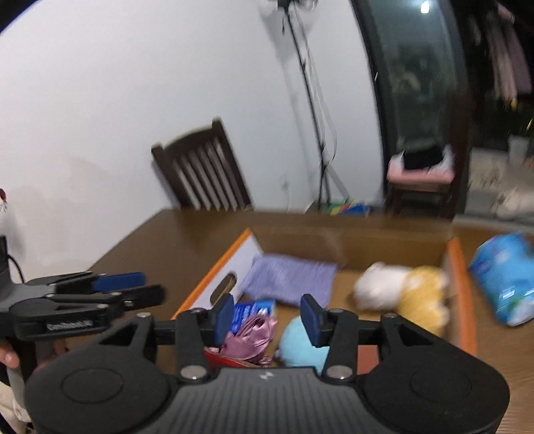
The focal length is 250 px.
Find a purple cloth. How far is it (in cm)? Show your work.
Location: (280, 277)
Edge pixels: (247, 274), (331, 286)
Apparent size = √((331 - 247)² + (286 - 274)²) = 85 px
True size ≈ 12.3 cm
Depth = focal length · true size / apparent size = 250 · 12.3 / 85 = 36.2 cm
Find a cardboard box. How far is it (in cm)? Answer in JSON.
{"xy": [354, 247], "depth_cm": 35.2}
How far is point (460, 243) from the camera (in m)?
0.342
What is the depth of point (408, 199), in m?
1.595
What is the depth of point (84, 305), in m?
0.137
